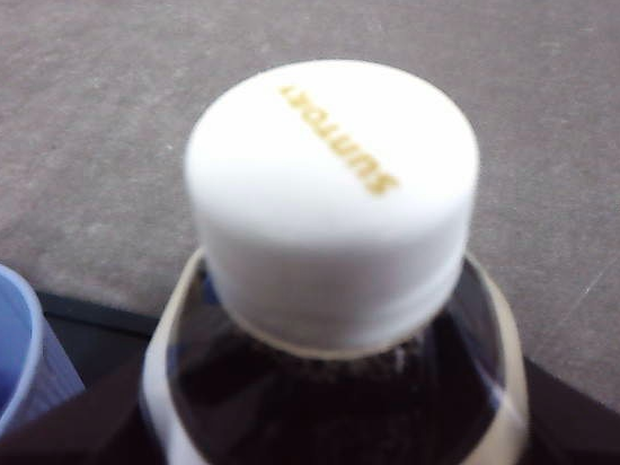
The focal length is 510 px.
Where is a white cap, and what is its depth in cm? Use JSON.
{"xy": [331, 170], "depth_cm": 6.4}
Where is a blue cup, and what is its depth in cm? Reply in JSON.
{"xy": [10, 368], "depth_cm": 19.7}
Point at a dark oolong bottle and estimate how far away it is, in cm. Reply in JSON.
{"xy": [331, 332], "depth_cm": 6.3}
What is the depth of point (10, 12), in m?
0.502
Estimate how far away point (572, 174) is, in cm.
33.1
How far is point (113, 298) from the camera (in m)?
0.277
